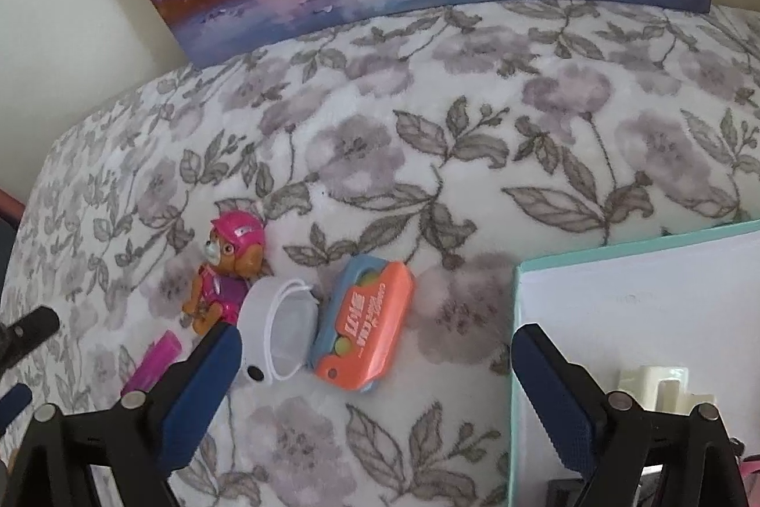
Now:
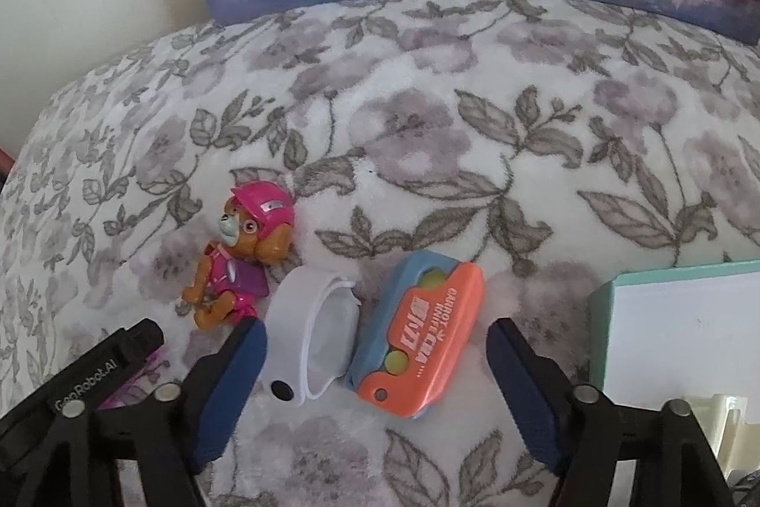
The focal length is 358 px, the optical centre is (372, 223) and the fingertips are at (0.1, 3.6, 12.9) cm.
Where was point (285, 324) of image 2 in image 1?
[252, 321]
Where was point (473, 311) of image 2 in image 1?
[403, 301]
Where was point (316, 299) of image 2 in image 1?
[273, 302]
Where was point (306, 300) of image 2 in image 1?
[266, 304]
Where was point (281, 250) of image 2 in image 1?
[255, 265]
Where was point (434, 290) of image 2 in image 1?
[370, 286]
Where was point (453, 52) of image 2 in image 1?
[392, 75]
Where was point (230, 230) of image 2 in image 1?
[213, 253]
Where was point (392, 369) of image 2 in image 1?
[340, 352]
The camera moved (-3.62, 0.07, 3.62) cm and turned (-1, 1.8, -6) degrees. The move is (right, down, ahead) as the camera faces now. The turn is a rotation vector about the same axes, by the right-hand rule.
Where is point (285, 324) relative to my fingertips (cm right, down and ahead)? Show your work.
In image 1: (252, 321)
Lens distortion: too large to triangulate
Depth by eye ≈ 12.6 cm
Right of the camera ≈ -3.2 cm
Down from the camera ≈ 3.7 cm
From the fingertips = (right, down, depth) − fingertips = (-3.2, 3.7, 12.6) − (0.1, 3.6, 12.9) = (-3.3, 0.1, -0.3) cm
Would the fingertips close on that exact spot? maybe
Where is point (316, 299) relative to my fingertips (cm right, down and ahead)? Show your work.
In image 1: (273, 302)
Lens distortion: too large to triangulate
Depth by eye ≈ 13.2 cm
Right of the camera = (x − centre x) × depth / focal length = (316 − 372) × 13.2 / 358 = -2.1 cm
Down from the camera = (y − centre y) × depth / focal length = (299 − 223) × 13.2 / 358 = 2.8 cm
From the fingertips = (right, down, depth) − fingertips = (-2.1, 2.8, 13.2) − (0.1, 3.6, 12.9) = (-2.2, -0.8, 0.3) cm
Would the fingertips close on that exact spot? maybe
